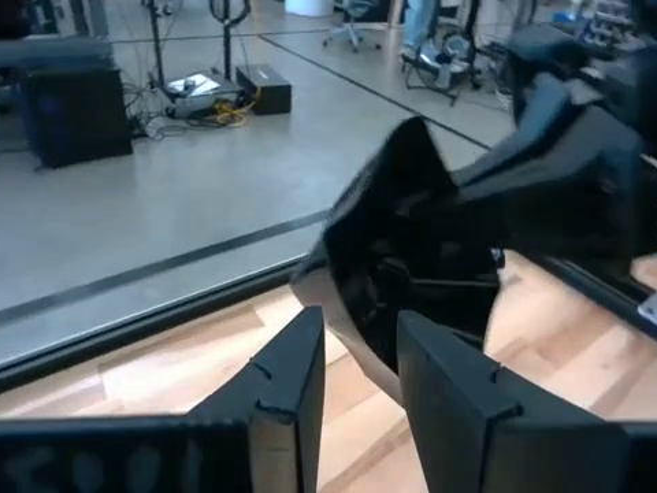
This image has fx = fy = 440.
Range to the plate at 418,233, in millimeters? Somewhere near 179mm.
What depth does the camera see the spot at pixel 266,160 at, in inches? Roughly 110.4in from the viewpoint.
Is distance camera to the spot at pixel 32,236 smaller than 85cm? no
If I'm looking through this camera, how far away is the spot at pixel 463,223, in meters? 0.175m or so.
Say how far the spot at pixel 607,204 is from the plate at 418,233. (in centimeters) My estimate is 6.7cm.
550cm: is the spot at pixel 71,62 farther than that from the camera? no
